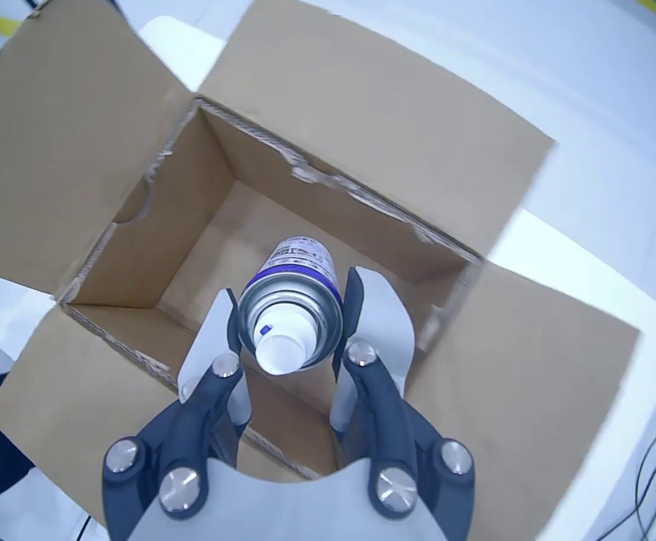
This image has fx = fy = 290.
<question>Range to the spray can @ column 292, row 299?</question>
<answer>Maybe 3.8 inches.</answer>
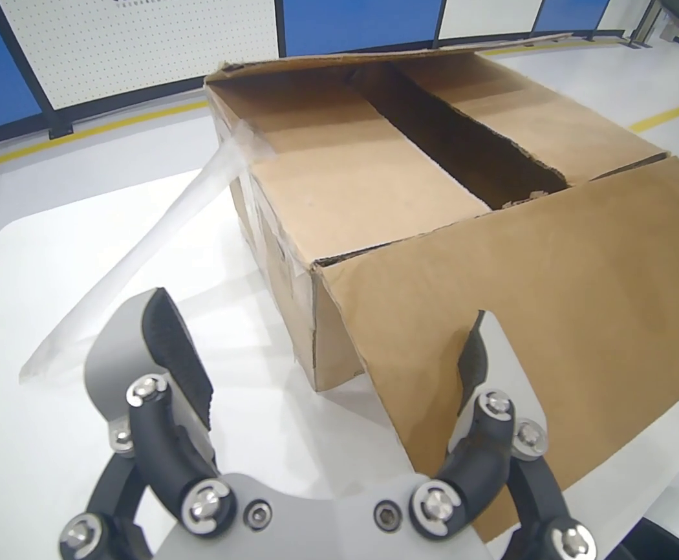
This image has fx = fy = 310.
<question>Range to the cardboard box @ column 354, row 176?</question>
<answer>Maybe 7.8 inches.</answer>
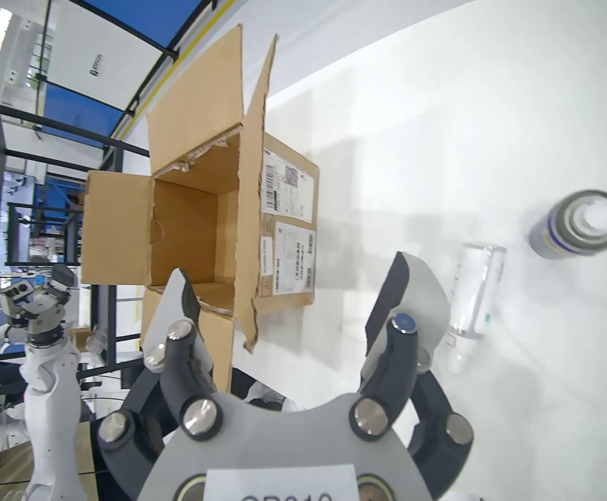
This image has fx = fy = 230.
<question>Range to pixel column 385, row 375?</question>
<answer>Maybe 2.6 inches.</answer>
